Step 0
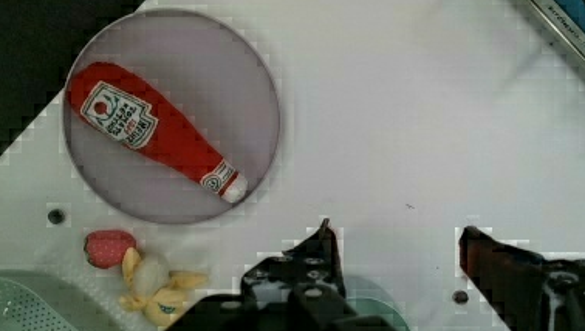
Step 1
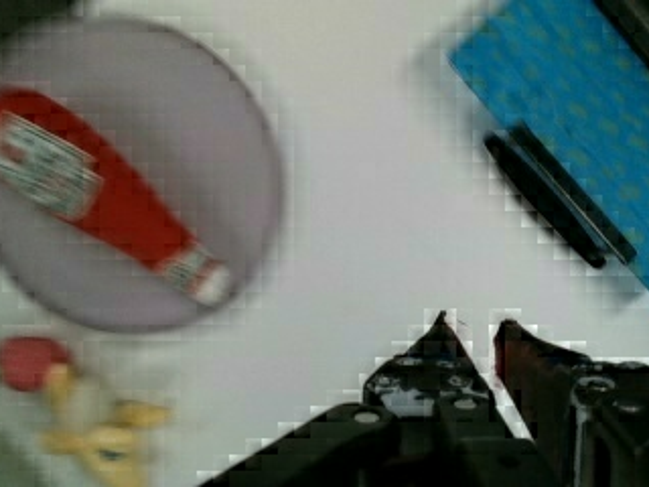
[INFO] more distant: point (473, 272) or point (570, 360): point (473, 272)
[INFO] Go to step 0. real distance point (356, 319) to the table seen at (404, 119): 52.4 centimetres
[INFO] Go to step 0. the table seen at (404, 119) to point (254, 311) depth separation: 48.3 centimetres
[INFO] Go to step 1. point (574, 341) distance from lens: 49.1 centimetres
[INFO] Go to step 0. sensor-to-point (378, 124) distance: 59.0 centimetres
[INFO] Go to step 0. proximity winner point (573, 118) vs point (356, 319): point (356, 319)
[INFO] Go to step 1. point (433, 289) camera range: 49.6 centimetres
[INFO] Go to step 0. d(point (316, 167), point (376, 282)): 16.0 centimetres
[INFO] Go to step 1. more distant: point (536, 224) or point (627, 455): point (536, 224)
